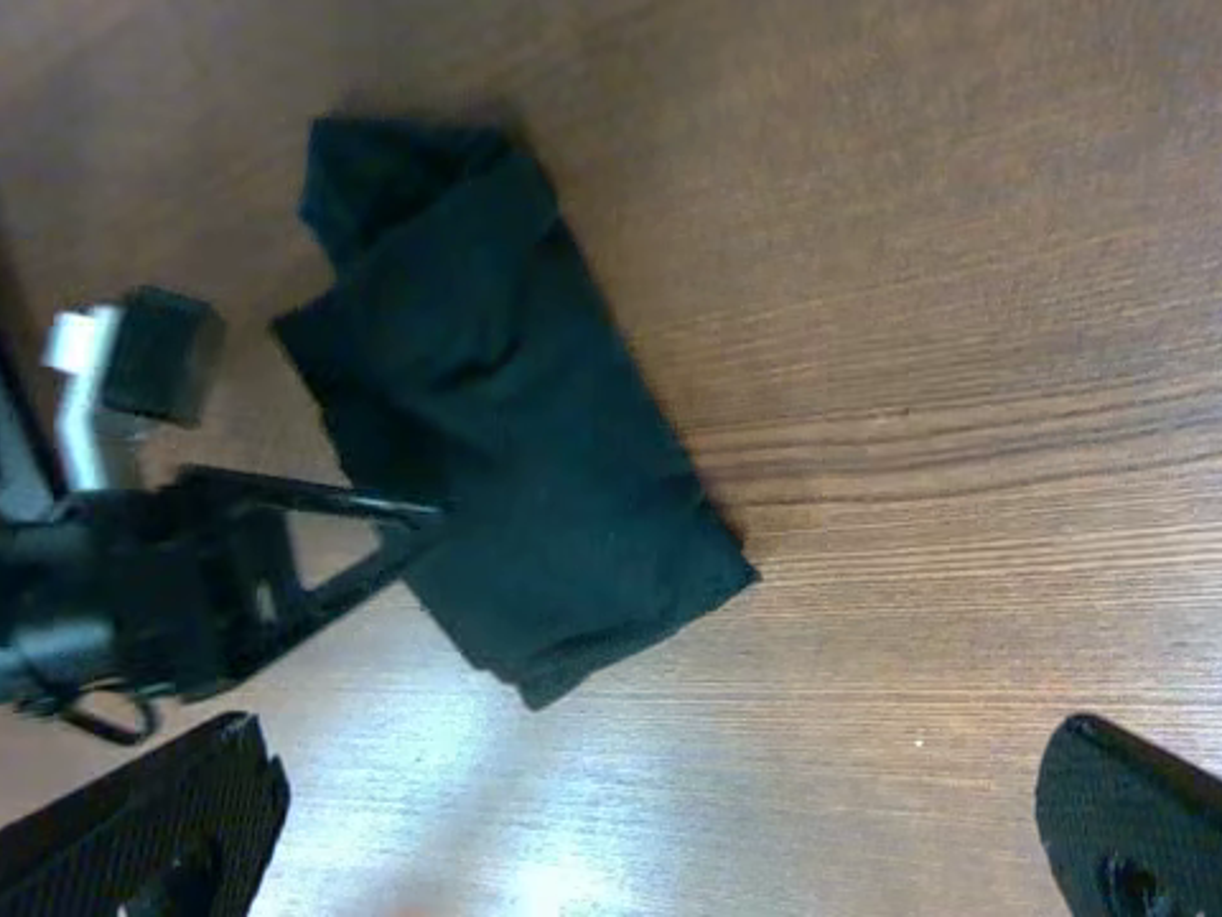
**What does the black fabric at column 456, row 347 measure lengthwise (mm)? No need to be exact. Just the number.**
243

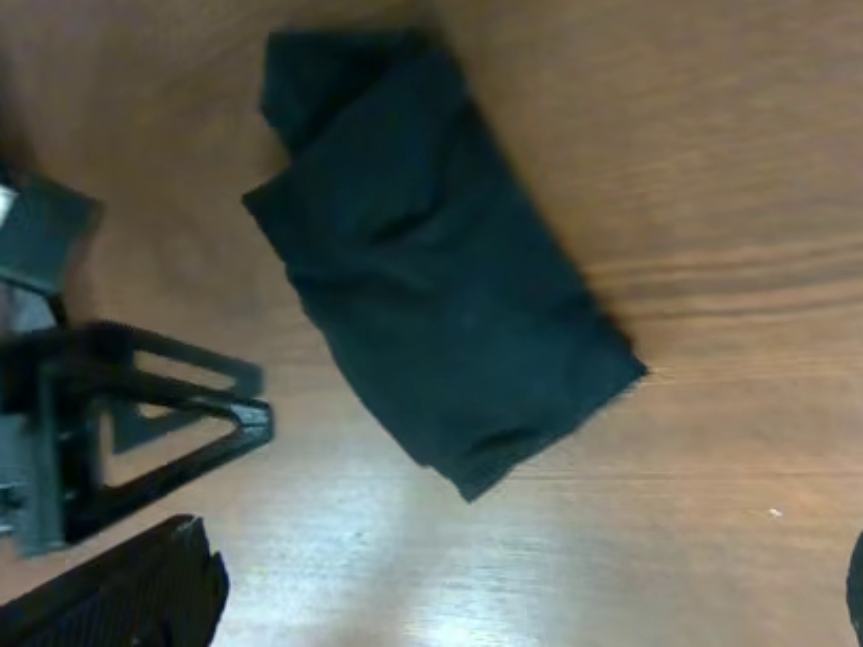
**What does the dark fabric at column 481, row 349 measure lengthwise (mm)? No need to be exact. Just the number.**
243

